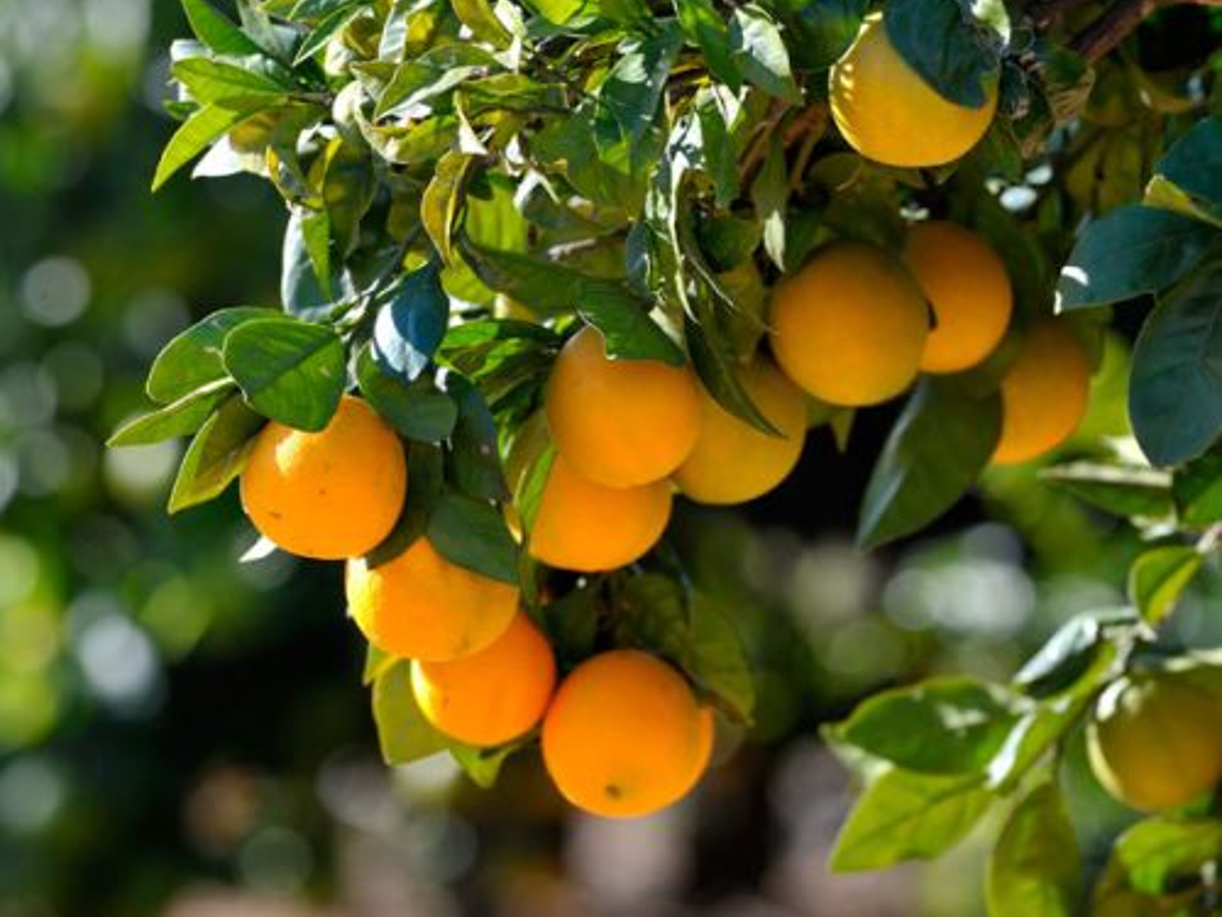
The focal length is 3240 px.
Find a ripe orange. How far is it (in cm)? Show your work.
Pixel: (426, 605)
Edges: (345, 592), (509, 617)
Size in the image = √((509 − 345)² + (617 − 592)²) = 166 px
Physical size ≈ 6.6 cm
Distance from the camera = focal length × physical size ÷ size in the image = 3240 × 6.6 ÷ 166 = 128.8 cm
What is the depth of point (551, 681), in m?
1.44
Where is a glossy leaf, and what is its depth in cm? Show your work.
Pixel: (929, 458)
Edges: (866, 544), (976, 394)
Size in the image = √((976 − 866)² + (544 − 394)²) = 186 px
Physical size ≈ 8.5 cm
Distance from the camera = focal length × physical size ÷ size in the image = 3240 × 8.5 ÷ 186 = 148.1 cm
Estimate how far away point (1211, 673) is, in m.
1.56
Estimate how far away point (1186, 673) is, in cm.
155.7
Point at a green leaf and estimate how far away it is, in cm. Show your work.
Pixel: (932, 725)
Edges: (827, 732), (1015, 720)
Size in the image = √((1015 − 827)² + (732 − 720)²) = 188 px
Physical size ≈ 9.2 cm
Distance from the camera = focal length × physical size ÷ size in the image = 3240 × 9.2 ÷ 188 = 158.6 cm
